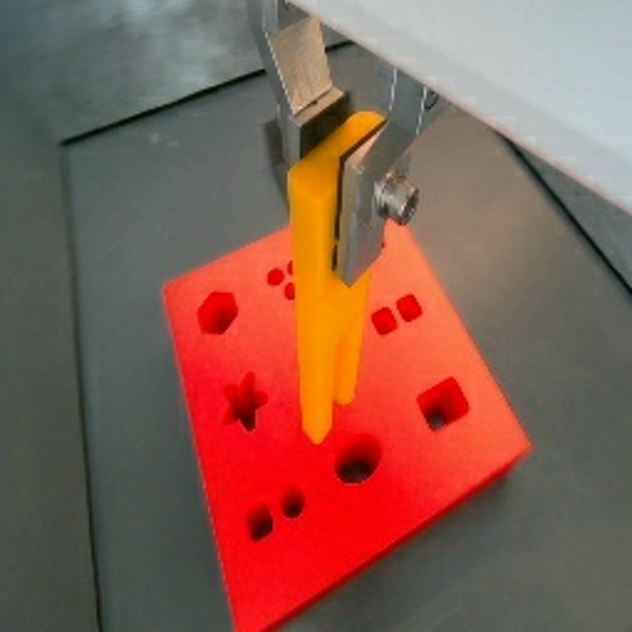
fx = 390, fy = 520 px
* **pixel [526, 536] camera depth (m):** 0.307
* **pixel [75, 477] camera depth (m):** 0.318
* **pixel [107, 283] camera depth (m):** 0.415
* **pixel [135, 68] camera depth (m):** 0.519
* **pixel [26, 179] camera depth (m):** 0.428
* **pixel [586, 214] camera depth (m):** 0.431
